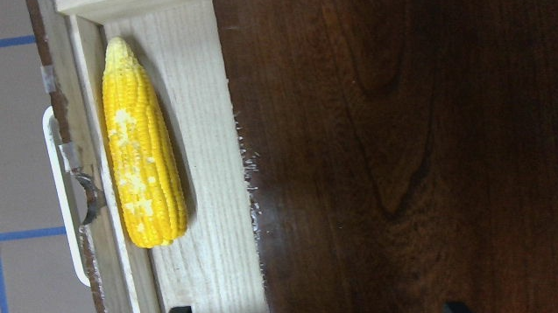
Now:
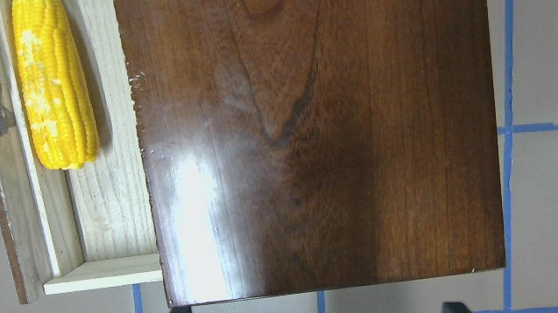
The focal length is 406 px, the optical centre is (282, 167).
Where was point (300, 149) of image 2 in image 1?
[417, 221]
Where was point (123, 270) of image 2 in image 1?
out of view
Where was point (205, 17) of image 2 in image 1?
[319, 96]
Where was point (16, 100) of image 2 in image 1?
[106, 179]
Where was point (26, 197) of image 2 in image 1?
[118, 278]
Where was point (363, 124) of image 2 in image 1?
[480, 194]
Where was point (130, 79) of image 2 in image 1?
[244, 160]
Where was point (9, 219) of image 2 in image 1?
[105, 305]
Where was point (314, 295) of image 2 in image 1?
out of view
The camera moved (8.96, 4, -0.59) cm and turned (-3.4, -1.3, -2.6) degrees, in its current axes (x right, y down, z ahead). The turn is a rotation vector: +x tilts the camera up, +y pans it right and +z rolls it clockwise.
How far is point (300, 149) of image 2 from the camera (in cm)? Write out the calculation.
In image 1: (417, 221)
Lens distortion: small
With the camera's turn undone = (417, 221) rotated by (3.4, 1.3, 2.6) degrees = (424, 203)
Disparity in x = 424 - 300 = 124 px
Pixels from centre = 424 - 282 = 142 px
Depth = (focal length · move right - pixels from centre · move ahead) / disparity = (406 · 8.96 - 142 · (-0.59)) / 124 = (3637.76 - (-83.78)) / 124 = 3721.54 / 124 = 30.0 cm
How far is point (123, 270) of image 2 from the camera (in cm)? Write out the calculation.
In image 1: out of view, so can't triangulate
Depth by eye ≈ 36.5 cm
